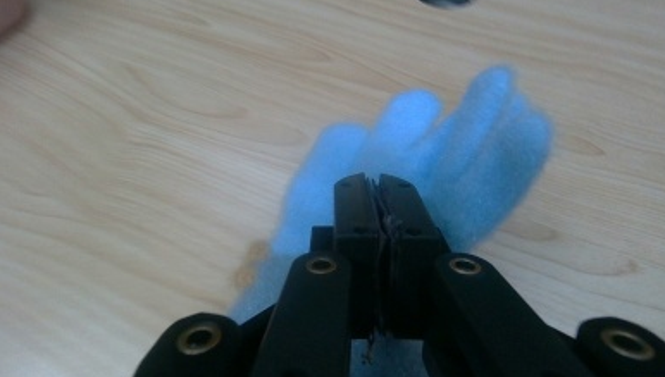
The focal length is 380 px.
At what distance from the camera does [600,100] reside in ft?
0.69

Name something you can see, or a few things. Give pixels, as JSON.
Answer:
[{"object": "blue glove", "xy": [450, 160]}]

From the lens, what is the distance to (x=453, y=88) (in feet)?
0.73

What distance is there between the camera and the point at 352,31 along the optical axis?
0.830ft

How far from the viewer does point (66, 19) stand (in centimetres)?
27.8

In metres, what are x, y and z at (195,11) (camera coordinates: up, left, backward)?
(0.130, 0.100, -0.274)

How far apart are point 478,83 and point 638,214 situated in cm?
10.5

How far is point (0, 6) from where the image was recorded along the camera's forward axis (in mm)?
261

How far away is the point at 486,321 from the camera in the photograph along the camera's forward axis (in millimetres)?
58

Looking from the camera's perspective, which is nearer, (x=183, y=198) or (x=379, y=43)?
(x=183, y=198)

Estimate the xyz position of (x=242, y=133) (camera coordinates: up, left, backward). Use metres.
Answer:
(0.031, 0.051, -0.213)

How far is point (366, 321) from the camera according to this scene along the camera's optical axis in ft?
0.27

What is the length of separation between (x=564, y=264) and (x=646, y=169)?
0.07 meters

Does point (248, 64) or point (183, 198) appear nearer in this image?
point (183, 198)

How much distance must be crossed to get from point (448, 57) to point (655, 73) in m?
0.12

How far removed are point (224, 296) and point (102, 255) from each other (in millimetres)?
66

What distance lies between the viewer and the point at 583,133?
0.655 feet

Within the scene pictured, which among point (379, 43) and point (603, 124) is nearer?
point (603, 124)
